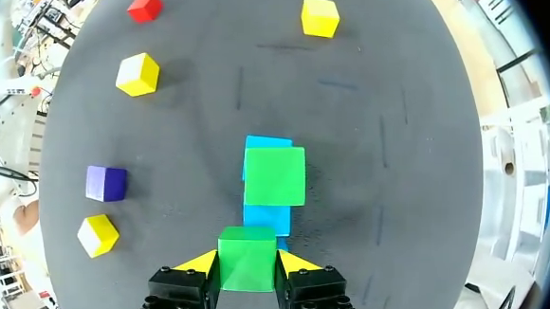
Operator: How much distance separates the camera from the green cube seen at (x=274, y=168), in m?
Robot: 0.097 metres
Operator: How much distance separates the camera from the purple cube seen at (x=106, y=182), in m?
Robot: 0.138 metres
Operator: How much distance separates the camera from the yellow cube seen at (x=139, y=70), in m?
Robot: 0.134 metres
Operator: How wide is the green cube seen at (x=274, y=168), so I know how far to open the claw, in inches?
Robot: 1.1 inches
